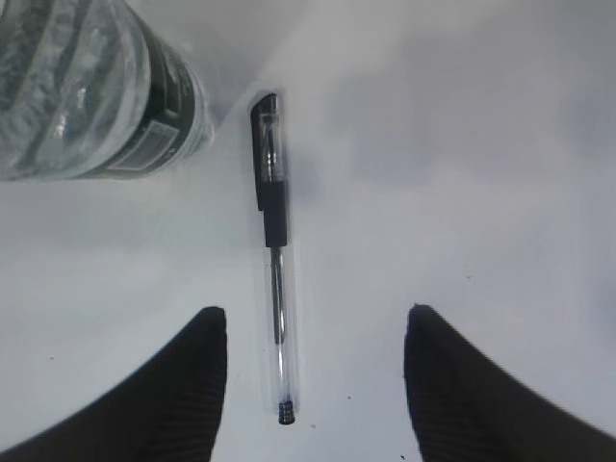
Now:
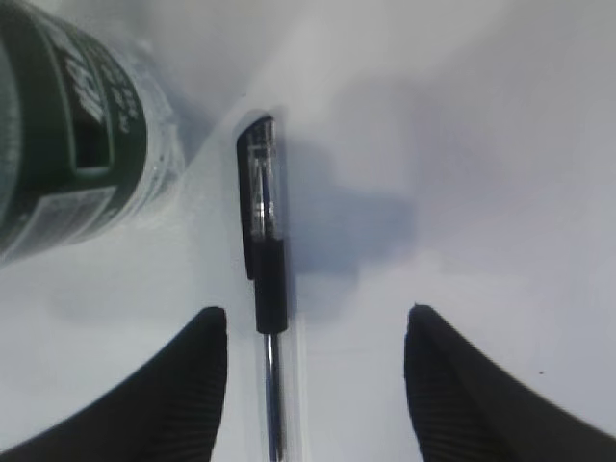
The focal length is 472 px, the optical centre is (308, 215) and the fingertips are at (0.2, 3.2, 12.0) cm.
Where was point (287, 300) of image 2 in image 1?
[287, 224]
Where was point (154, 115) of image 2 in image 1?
[197, 90]
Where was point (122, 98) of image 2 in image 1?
[182, 73]
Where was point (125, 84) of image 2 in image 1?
[182, 67]
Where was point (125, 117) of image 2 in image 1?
[185, 86]
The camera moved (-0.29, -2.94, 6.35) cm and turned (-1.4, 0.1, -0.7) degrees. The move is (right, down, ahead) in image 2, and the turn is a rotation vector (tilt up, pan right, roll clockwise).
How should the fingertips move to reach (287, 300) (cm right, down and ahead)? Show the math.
Match in image 1: (287, 224)
Lens distortion: small
With the camera's turn undone = (287, 224) rotated by (1.4, -0.1, 0.7) degrees = (286, 212)
Shift in y = 212 - 300 = -88 px
Pixels from centre = 212 - 215 = -3 px
Depth = (focal length · move down - pixels from centre · move ahead) / shift = (472 · (-2.94) - (-3) · 6.35) / (-88) = (-1387.68 - (-19.05)) / (-88) = -1368.63 / (-88) = 15.6 cm
Right of the camera = (x - centre x) · depth / focal length = (287 - 308) · 15.6 / 472 = -0.7 cm
Down from the camera = (y - centre y) · depth / focal length = (300 - 215) · 15.6 / 472 = 2.8 cm
Offset = (right, down, depth) - fingertips = (-0.7, 2.8, 15.6) - (0.2, 3.2, 12.0) = (-0.9, -0.4, 3.6) cm
Between the fingers? no
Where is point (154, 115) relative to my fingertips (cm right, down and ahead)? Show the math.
Match in image 1: (197, 90)
Lens distortion: small
With the camera's turn undone = (197, 90) rotated by (1.4, -0.1, 0.7) degrees = (197, 76)
Shift in x = 197 - 154 = 43 px
Pixels from centre = 197 - 308 = -111 px
Depth = (focal length · move right - pixels from centre · move ahead) / shift = (472 · (-0.29) - (-111) · 6.35) / 43 = (-136.88 - (-704.85)) / 43 = 567.97 / 43 = 13.2 cm
Right of the camera = (x - centre x) · depth / focal length = (154 - 308) · 13.2 / 472 = -4.3 cm
Down from the camera = (y - centre y) · depth / focal length = (115 - 215) · 13.2 / 472 = -2.8 cm
Offset = (right, down, depth) - fingertips = (-4.3, -2.8, 13.2) - (0.2, 3.2, 12.0) = (-4.5, -6.0, 1.2) cm
Between the fingers? no
